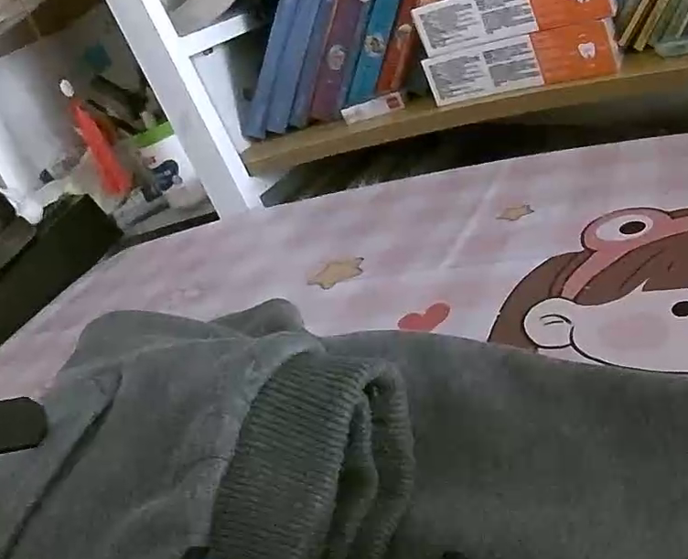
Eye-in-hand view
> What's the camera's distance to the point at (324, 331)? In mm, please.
339 millimetres
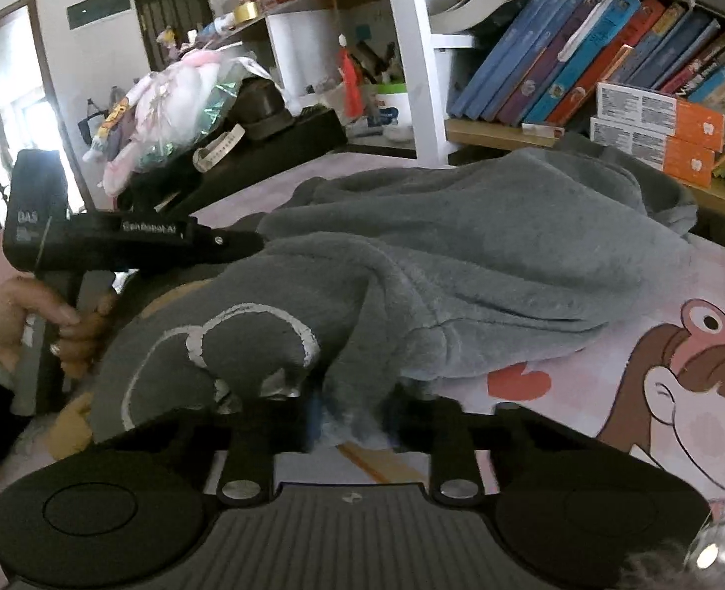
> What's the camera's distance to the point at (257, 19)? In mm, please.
619 millimetres
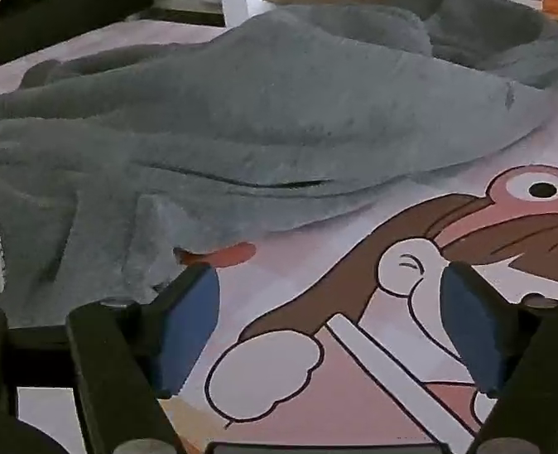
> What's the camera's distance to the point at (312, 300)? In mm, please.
241 millimetres
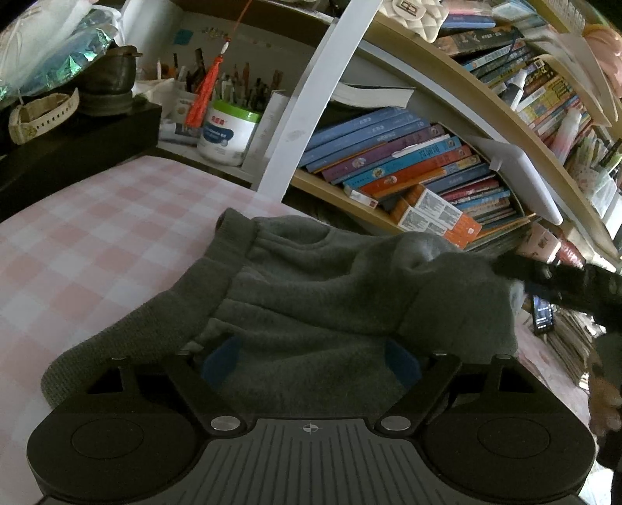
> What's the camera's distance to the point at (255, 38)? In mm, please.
506 millimetres
